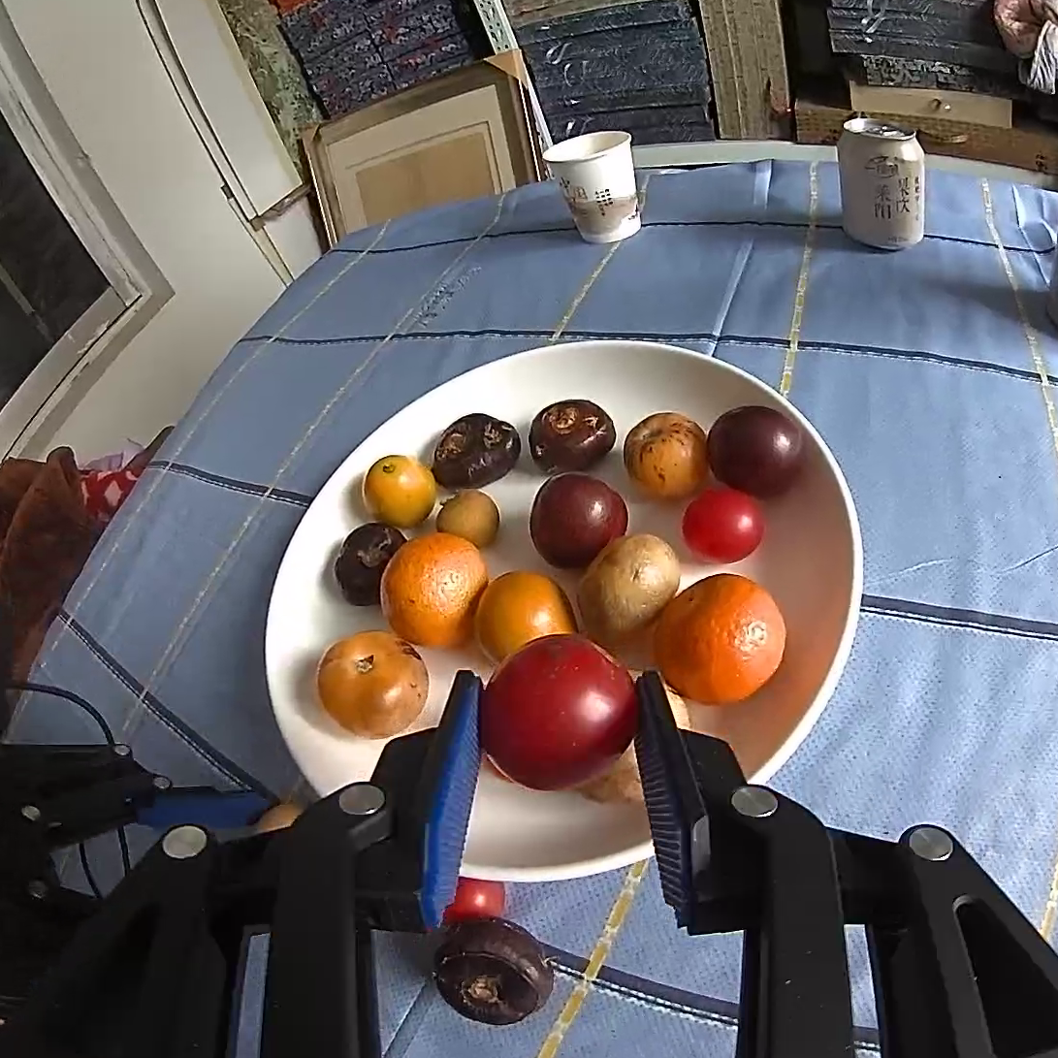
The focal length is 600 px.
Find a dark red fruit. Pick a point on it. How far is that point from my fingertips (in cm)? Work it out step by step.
Where the fingertips would meet: pixel (566, 702), depth ≈ 12.9 cm
Dark red fruit: pixel (559, 726), depth ≈ 10.5 cm
Ahead = object depth - fingertip depth = 10.5 - 12.9 = -2.4 cm
Right of the fingertips ≈ -0.1 cm
Down from the fingertips ≈ -0.2 cm
Total distance = sqrt(ahead^2 + right^2 + down^2) = sqrt((-2.4)^2 + (-0.1)^2 + (-0.2)^2) = 2.4 cm
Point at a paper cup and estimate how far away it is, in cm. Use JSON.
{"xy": [595, 185], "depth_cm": 40.5}
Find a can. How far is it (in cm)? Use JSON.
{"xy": [881, 182], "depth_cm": 30.9}
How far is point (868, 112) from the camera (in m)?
0.84
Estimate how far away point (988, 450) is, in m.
0.24
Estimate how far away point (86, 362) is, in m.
1.00
